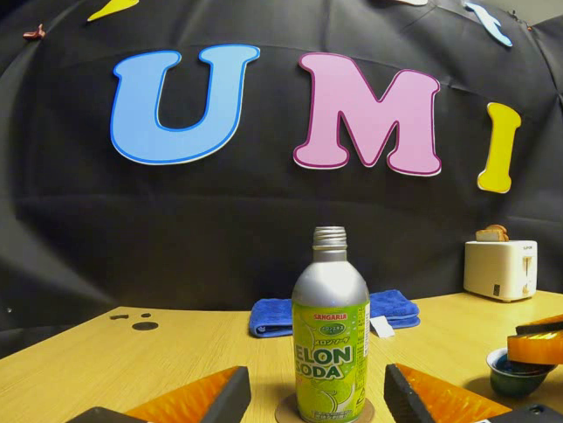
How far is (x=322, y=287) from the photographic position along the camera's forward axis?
18.4 cm

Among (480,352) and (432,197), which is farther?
(432,197)

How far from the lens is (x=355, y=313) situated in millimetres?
179

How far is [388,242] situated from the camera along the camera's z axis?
579 millimetres

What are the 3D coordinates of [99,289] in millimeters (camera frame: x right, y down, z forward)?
(-412, 180, 505)

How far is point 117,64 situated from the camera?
47.2 cm

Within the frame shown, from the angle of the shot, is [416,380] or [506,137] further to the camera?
[506,137]

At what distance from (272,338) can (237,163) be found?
14.04 inches

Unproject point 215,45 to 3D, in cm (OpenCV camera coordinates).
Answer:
(-15.5, -41.4, 49.7)

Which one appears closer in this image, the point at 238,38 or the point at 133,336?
the point at 133,336

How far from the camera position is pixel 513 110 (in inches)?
23.44

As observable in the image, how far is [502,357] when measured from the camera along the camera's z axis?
0.175 m

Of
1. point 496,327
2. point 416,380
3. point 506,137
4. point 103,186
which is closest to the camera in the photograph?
point 416,380

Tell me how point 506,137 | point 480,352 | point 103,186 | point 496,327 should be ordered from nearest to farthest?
1. point 480,352
2. point 496,327
3. point 103,186
4. point 506,137

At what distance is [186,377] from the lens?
265 millimetres

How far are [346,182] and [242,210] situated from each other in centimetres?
21.6

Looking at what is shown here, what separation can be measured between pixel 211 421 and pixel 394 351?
1.106 feet

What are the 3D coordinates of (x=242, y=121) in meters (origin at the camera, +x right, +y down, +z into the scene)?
(-0.078, -0.197, 0.508)

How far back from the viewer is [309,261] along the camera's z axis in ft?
1.835

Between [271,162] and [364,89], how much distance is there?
27.4cm

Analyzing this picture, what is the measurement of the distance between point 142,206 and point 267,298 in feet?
1.092

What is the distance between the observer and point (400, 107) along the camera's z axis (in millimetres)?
542

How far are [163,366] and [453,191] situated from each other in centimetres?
71.1
